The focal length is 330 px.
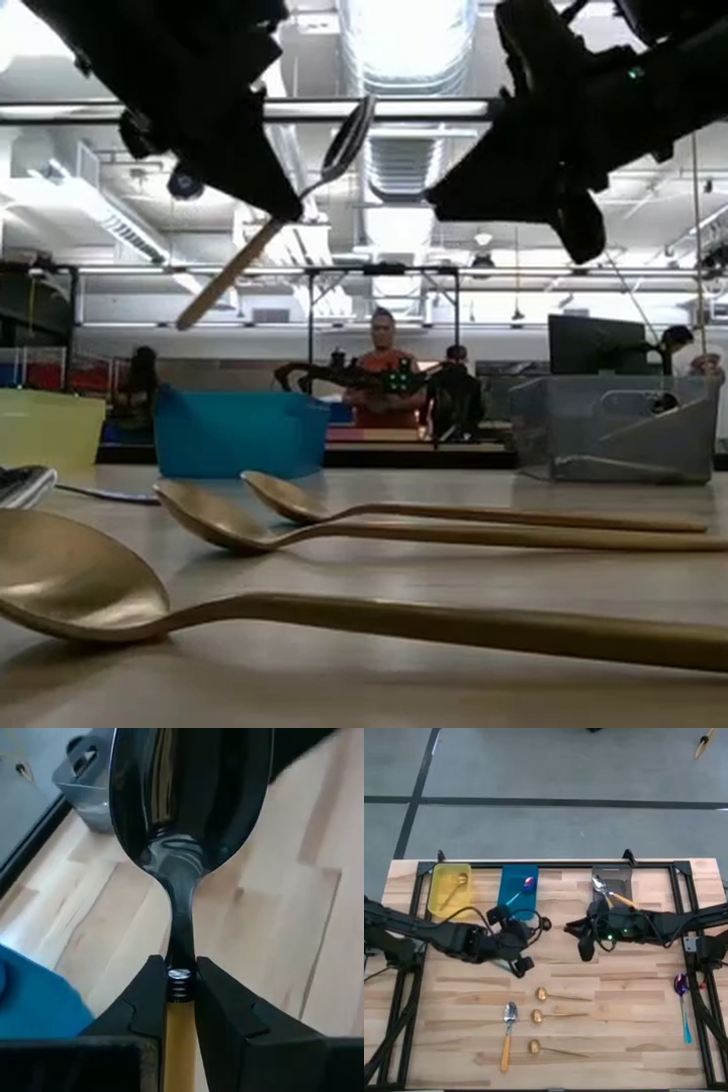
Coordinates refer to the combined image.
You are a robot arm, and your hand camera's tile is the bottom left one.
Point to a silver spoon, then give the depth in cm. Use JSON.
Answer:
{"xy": [183, 819], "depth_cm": 10.0}

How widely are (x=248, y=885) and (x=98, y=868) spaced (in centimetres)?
17.5

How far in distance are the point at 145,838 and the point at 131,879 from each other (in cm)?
27.3

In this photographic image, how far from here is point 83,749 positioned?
0.42 m

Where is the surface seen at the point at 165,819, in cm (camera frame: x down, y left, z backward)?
(-2.7, 0.5, -9.9)

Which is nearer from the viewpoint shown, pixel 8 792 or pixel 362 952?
pixel 362 952

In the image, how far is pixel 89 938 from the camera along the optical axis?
1.095ft

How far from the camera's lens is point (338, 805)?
1.212 feet

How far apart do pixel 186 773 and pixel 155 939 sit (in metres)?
0.23

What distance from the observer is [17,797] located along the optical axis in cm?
208.8

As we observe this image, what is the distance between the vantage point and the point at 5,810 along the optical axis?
2.04 meters

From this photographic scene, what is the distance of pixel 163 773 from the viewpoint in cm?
9.6

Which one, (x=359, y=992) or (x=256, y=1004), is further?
(x=359, y=992)

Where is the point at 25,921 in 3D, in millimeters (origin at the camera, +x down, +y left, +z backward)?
(13, 181, -362)

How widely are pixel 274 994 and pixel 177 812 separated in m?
0.21

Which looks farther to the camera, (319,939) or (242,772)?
(319,939)

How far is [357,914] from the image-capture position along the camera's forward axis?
296 mm

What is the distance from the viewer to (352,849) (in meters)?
0.33
